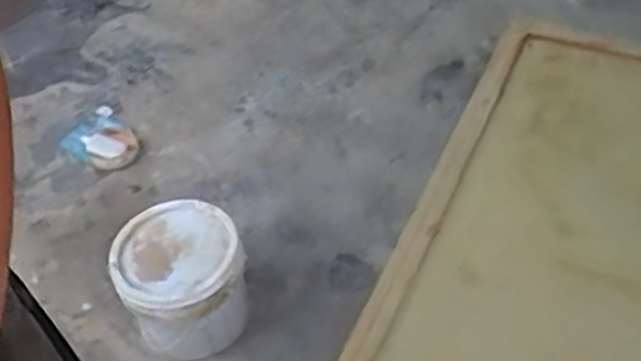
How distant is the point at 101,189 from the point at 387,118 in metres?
0.57

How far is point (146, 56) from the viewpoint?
1.69m

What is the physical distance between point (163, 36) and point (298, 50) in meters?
0.31

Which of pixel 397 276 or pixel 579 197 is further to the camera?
pixel 579 197

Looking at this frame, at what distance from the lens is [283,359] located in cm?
123.3

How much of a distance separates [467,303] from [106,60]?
110.1 cm

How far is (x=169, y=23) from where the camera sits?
1758 millimetres

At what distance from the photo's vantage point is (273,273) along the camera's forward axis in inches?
51.38

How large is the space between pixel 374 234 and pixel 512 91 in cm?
32.5

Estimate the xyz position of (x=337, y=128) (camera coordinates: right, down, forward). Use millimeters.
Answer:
(34, -102, 1489)

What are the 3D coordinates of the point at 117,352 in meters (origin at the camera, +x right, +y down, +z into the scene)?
(-0.319, 0.271, 1.195)

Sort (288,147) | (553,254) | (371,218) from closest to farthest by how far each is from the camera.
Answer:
(553,254)
(371,218)
(288,147)

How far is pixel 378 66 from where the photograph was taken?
1581mm

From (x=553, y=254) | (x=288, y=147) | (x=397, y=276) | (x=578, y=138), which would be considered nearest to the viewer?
(x=553, y=254)

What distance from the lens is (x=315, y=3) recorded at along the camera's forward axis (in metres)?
1.74

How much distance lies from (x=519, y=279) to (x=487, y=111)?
0.30 m

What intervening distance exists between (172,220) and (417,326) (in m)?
0.41

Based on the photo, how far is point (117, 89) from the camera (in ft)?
5.37

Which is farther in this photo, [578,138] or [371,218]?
[371,218]

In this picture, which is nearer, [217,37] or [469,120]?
[469,120]

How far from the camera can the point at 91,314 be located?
1.24 meters

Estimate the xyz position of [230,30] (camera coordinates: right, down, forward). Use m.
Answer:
(-0.203, -0.340, 1.727)

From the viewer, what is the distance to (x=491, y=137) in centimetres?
123.9
